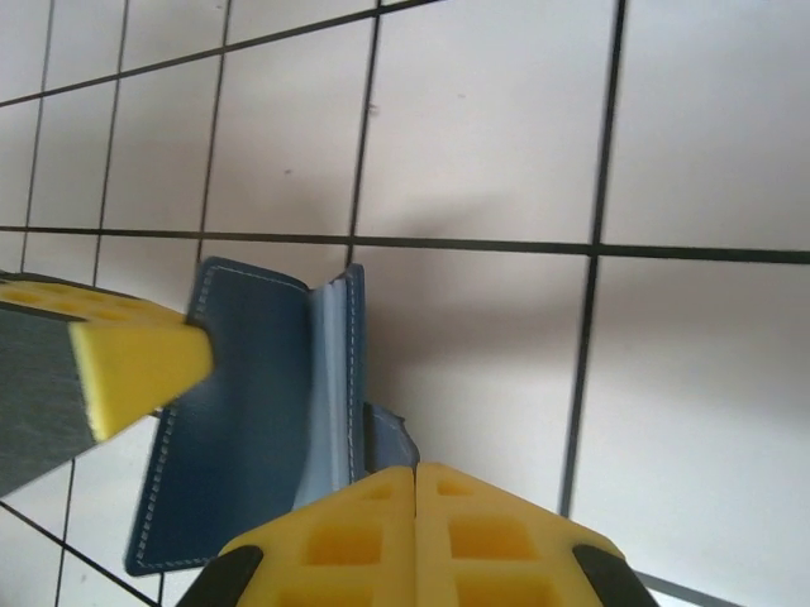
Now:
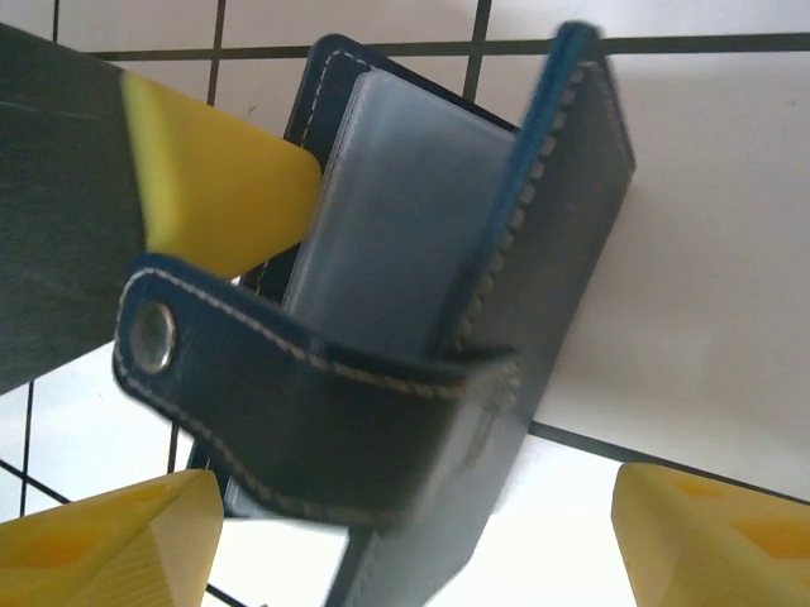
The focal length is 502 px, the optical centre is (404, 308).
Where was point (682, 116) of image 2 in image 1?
[463, 288]
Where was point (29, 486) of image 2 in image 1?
[67, 552]
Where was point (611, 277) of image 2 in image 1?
[432, 391]
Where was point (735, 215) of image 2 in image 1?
[495, 351]
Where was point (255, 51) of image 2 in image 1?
[224, 235]
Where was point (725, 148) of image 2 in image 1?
[487, 309]
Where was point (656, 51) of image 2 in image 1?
[447, 247]
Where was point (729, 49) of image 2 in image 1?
[484, 249]
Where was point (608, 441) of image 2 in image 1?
hidden
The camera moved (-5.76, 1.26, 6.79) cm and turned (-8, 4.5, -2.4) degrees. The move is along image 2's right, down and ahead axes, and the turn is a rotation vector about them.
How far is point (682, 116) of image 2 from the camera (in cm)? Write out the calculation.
Same point in image 1: (463, 288)
Lens distortion: small
Without the rotation = (463, 288) rotated by (8, -4.5, 2.4) degrees = (426, 219)
Disparity in x = 426 - 682 = -256 px
Pixels from centre = 426 - 404 = 22 px
Depth = (focal length * move right - pixels from centre * move ahead) / disparity = (502 * (-5.76) - 22 * 6.79) / (-256) = (-2891.52 - 149.38) / (-256) = -3040.9 / (-256) = 11.9 cm
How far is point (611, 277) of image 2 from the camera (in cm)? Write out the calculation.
Same point in image 1: (432, 391)
Lens distortion: small
Without the rotation = (432, 391) rotated by (8, -4.5, 2.4) degrees = (390, 320)
Disparity in x = 390 - 611 = -221 px
Pixels from centre = 390 - 404 = -14 px
Depth = (focal length * move right - pixels from centre * move ahead) / disparity = (502 * (-5.76) - (-14) * 6.79) / (-221) = (-2891.52 - (-95.06)) / (-221) = -2796.46 / (-221) = 12.7 cm
